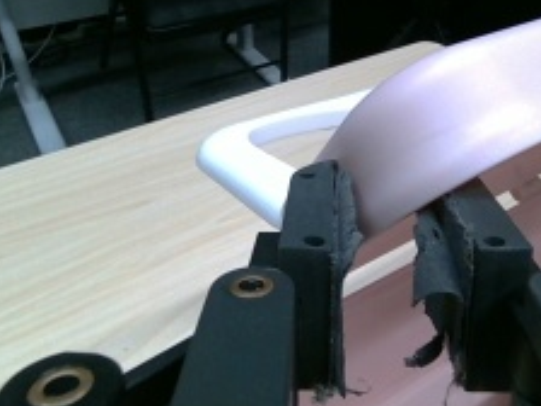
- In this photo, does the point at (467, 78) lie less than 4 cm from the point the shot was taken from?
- No
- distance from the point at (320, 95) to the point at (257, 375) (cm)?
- 56.4 cm
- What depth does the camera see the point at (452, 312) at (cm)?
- 7.9 cm
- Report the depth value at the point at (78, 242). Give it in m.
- 0.440 m
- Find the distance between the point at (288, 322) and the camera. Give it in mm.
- 63 mm
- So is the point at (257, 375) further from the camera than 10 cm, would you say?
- No
